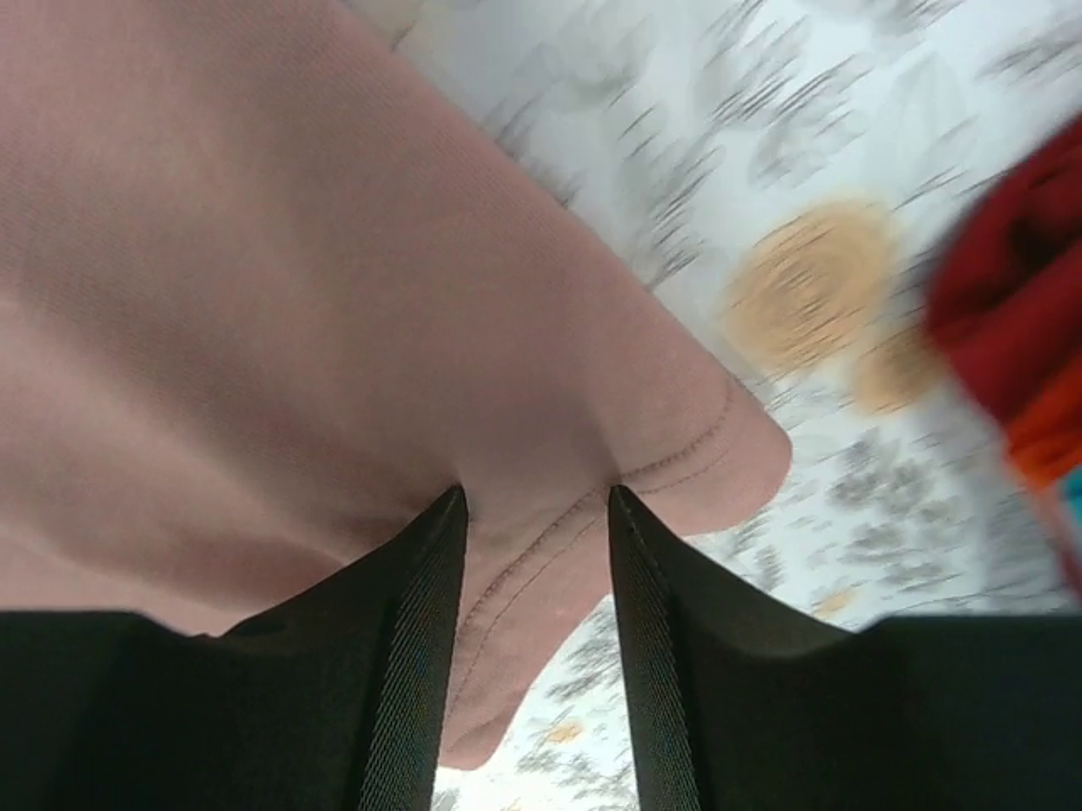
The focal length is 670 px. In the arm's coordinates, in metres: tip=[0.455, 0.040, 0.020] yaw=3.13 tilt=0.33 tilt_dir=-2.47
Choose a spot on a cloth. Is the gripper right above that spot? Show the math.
Cloth: at (298, 311)
Spot straight below the gripper: (533, 493)
Offset right in the picture ≈ -0.041 m
Offset up in the picture ≈ 0.052 m
Picture right, in the arm's axes = (cos(yaw), sin(yaw)) = (cos(3.13), sin(3.13)) = (-1.000, 0.012)
Picture up, in the arm's axes = (-sin(yaw), cos(yaw)) = (-0.012, -1.000)
Move = offset right × picture right + offset up × picture up = -0.041 × (-1.000, 0.012) + 0.052 × (-0.012, -1.000) = (0.040, -0.052) m
Target = tip + move = (0.455, 0.040) + (0.040, -0.052) = (0.495, -0.012) m
Distance to move = √(0.040² + (-0.052)²) = 0.066 m
Lined up (within 0.02 m)? 0.066 ≥ 0.02, so no
